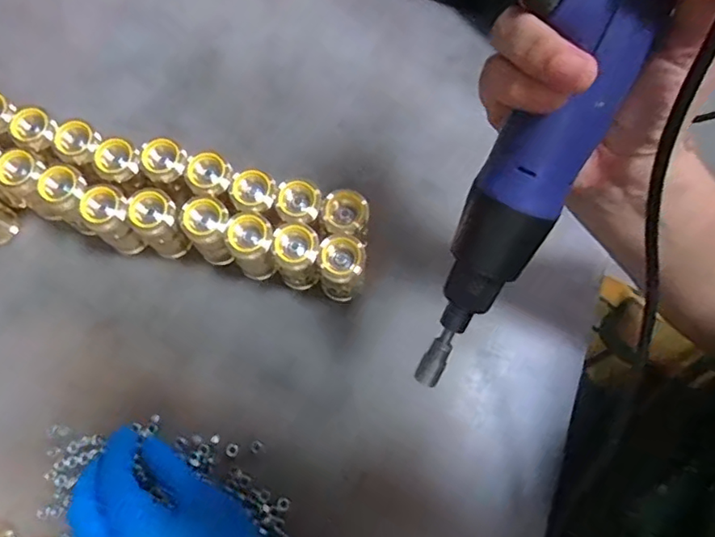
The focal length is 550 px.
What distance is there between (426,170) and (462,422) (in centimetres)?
19.2

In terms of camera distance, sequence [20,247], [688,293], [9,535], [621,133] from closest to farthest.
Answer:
[621,133] → [688,293] → [9,535] → [20,247]

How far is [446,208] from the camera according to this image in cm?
42.5

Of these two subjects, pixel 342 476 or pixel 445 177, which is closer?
pixel 342 476

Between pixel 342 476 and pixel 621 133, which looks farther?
pixel 342 476

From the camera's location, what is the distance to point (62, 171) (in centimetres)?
36.9

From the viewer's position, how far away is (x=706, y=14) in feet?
0.632

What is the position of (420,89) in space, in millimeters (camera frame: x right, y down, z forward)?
(52, -147, 457)

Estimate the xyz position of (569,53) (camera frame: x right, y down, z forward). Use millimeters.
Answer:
(73, -73, 192)

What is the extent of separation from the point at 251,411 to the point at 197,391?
0.137 ft

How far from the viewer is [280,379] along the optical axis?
397 mm

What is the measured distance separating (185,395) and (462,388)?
0.650 ft

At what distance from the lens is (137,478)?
31.7cm

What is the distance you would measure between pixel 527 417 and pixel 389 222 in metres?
0.172

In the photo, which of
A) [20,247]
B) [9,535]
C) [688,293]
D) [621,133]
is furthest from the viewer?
[20,247]

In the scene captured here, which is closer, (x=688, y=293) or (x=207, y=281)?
(x=688, y=293)

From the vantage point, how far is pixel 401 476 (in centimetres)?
38.6

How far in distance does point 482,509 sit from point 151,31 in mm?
463

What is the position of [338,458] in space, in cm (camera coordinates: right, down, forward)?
(-1.3, 13.3, 38.7)

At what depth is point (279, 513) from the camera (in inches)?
14.46

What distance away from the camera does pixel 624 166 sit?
0.796 ft

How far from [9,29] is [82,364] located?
0.298 metres

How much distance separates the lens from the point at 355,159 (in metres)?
0.443
